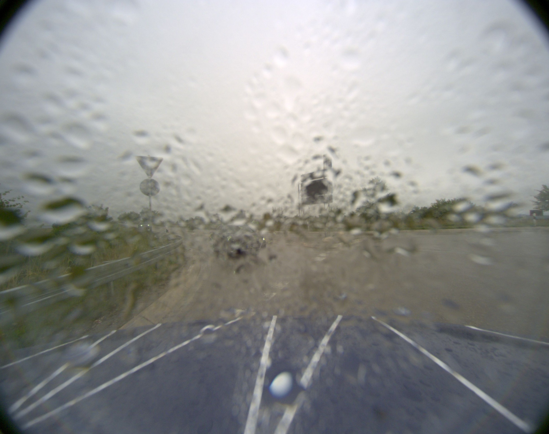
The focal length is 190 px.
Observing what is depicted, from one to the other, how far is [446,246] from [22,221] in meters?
15.5

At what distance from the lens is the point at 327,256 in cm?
798

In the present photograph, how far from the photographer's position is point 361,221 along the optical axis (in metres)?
27.0

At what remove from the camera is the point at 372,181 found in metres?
24.4

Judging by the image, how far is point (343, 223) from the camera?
29.1m

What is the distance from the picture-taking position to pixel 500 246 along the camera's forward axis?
8.11m

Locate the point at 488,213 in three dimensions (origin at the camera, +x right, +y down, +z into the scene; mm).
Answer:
(26298, -727, 23815)

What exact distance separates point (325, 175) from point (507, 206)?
2785cm

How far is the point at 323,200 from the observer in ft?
37.7

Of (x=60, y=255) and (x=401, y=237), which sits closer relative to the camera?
(x=60, y=255)

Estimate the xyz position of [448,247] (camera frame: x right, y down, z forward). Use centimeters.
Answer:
(773, 125, 863)

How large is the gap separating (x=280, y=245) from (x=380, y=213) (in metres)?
19.2

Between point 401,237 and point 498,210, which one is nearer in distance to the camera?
point 401,237

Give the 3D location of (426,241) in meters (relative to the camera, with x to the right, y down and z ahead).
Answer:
(8.30, 1.23, 10.63)

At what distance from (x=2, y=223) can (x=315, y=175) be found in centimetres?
1310

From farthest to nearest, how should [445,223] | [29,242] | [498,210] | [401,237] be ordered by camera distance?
[498,210]
[445,223]
[401,237]
[29,242]

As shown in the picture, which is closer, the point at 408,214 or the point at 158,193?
the point at 158,193

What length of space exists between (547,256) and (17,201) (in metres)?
16.6

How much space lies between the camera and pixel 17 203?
591 centimetres

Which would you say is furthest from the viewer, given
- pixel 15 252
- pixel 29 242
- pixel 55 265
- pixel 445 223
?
pixel 445 223

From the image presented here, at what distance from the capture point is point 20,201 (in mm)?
5974

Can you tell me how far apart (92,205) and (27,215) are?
40.3 meters

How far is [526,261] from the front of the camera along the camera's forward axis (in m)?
5.82
